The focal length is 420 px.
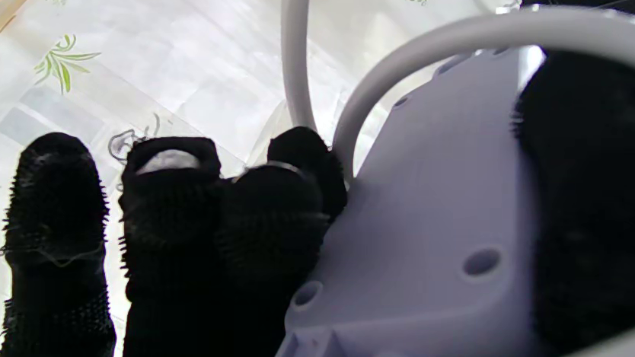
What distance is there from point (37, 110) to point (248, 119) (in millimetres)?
284

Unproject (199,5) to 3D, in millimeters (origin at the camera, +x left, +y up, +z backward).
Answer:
(182, 264, -613)

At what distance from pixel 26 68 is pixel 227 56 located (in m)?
0.272

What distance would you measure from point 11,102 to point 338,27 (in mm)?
555

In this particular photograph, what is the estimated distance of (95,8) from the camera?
0.528m

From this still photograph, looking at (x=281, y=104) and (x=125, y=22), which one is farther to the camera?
(x=281, y=104)

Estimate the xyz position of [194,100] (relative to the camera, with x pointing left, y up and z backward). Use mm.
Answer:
(179, 114, -586)

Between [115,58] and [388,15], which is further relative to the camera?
[388,15]

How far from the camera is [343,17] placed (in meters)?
0.803

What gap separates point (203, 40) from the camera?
0.607m

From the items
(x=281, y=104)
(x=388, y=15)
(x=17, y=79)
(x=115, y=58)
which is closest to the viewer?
(x=17, y=79)

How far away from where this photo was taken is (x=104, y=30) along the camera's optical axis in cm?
53.0

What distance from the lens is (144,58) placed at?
554 mm

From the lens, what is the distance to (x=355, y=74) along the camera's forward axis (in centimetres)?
78.9

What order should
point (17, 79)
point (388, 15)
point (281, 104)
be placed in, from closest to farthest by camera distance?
point (17, 79) < point (281, 104) < point (388, 15)

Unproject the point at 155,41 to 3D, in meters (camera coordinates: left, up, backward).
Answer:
(0.231, 0.195, -0.566)

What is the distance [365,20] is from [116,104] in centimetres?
52.7

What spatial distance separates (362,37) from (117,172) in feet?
1.760

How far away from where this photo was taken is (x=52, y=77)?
1.602ft

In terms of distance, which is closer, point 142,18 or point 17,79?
point 17,79

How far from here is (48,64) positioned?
488 millimetres

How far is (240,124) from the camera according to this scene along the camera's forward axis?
24.47 inches

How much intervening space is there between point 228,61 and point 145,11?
0.137 m
